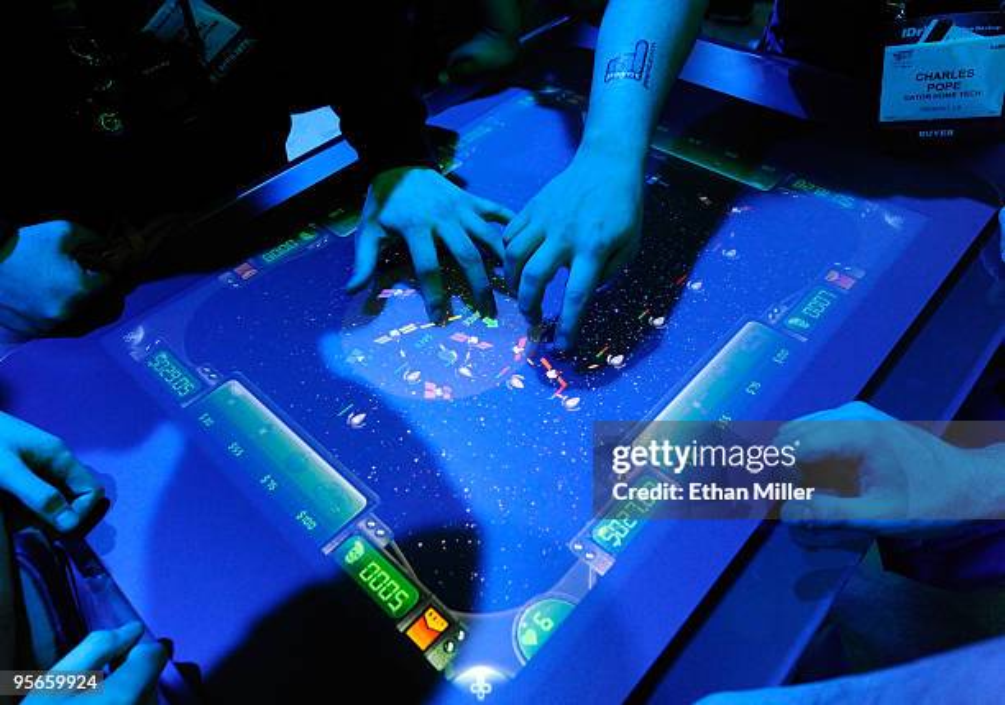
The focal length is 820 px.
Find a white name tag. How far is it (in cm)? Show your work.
Location: (945, 79)
Edges: (882, 91), (1004, 68)
Span in the image = √((1004 − 882)² + (91 − 68)²) = 124 px
Actual span ≈ 9.8 cm
Distance from the camera = focal length × actual span / span in the image = 820 × 9.8 / 124 = 64.8 cm
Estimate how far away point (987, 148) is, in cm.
67.0
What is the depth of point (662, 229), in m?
0.648
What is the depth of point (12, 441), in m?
0.502
